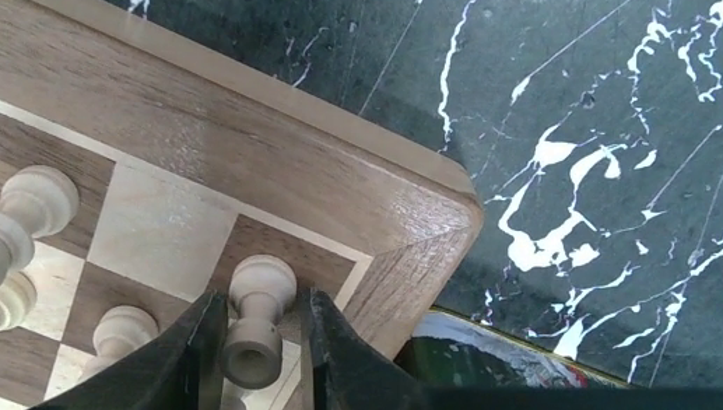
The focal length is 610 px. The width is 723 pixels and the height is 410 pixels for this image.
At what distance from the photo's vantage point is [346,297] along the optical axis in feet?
0.499

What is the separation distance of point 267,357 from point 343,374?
5.0 centimetres

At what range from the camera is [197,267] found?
147 millimetres

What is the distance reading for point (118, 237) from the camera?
0.143 metres

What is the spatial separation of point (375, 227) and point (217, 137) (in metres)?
0.042

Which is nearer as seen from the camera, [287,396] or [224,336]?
[224,336]

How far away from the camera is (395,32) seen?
14.8 cm

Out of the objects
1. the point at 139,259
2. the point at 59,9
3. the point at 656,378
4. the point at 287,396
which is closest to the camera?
the point at 59,9

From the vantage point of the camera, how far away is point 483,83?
0.154 metres

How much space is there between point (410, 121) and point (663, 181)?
6.8cm

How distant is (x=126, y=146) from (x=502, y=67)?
3.58 inches

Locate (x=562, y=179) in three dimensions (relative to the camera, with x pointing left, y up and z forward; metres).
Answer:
(-0.052, 0.006, 0.166)

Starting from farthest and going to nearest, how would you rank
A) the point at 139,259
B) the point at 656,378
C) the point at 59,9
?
the point at 656,378 > the point at 139,259 > the point at 59,9

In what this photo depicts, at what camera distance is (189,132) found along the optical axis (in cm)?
13.1

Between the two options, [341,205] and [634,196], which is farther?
[634,196]

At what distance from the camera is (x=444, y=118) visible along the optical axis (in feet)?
0.518

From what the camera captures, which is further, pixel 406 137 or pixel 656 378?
pixel 656 378

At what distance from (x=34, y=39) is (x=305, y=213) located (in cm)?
6.9

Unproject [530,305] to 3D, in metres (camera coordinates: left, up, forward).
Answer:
(-0.049, -0.030, 0.185)

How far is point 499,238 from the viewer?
17.4 centimetres

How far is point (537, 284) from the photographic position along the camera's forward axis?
182mm

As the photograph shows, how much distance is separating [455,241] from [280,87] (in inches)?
2.19

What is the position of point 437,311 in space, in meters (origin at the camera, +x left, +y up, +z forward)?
(-0.022, -0.032, 0.182)
